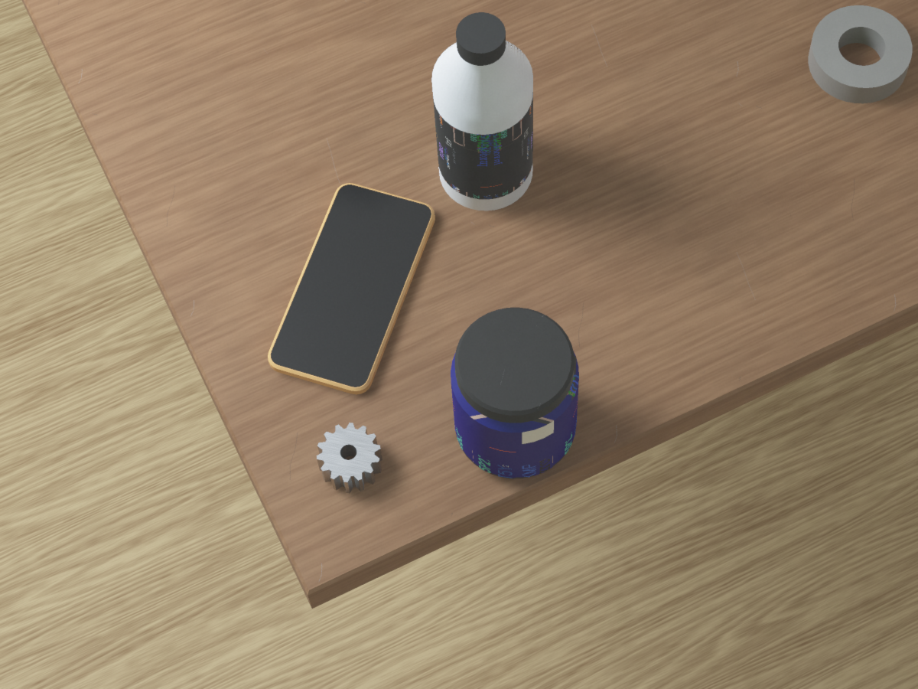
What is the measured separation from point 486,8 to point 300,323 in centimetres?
27.9

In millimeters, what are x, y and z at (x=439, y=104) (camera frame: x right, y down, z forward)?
(-12, -149, 1202)

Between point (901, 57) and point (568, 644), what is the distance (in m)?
0.788

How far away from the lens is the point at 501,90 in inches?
46.55

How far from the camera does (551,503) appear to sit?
1962mm

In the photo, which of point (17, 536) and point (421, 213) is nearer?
point (421, 213)

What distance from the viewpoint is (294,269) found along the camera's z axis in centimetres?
127.5

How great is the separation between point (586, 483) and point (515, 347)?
0.852 m

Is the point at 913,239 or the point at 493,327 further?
the point at 913,239

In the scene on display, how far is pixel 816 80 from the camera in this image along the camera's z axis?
4.345ft

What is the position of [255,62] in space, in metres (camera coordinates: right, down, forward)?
(-0.142, -0.197, 1.348)

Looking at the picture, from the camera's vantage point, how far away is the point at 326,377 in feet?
4.036

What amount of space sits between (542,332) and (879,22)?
0.370 meters

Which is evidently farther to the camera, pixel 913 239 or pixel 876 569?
pixel 876 569

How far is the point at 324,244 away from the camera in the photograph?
1273 mm

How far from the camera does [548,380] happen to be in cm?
112.6

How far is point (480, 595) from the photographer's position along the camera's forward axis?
1922 millimetres

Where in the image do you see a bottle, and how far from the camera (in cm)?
(483, 115), 118.9 cm
